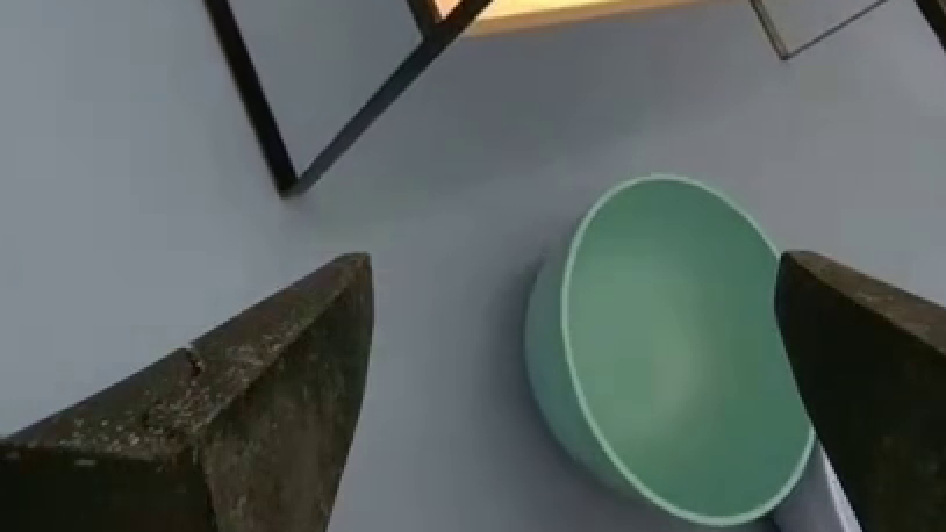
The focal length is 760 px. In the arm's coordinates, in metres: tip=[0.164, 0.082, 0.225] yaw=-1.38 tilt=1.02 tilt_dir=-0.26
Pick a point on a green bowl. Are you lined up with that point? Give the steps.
Green bowl: at (677, 347)
Going straight down, the gripper lands at: (183, 465)
Error right in the image: about 0.227 m
Error up in the image: about 0.071 m
Image right, in the arm's axes = (cos(yaw), sin(yaw)) = (cos(-1.38), sin(-1.38)) = (0.190, -0.982)
Image up, in the arm's axes = (-sin(yaw), cos(yaw)) = (0.982, 0.190)
Move = error right * image right + error up * image up = 0.227 * (0.190, -0.982) + 0.071 * (0.982, 0.190) = (0.113, -0.209) m
New position = tip + move = (0.164, 0.082) + (0.113, -0.209) = (0.277, -0.127) m
Length of the move = sqrt(0.113^2 + (-0.209)^2) = 0.238 m
Lined up (within 0.02 m)? 0.238 >= 0.02, so no
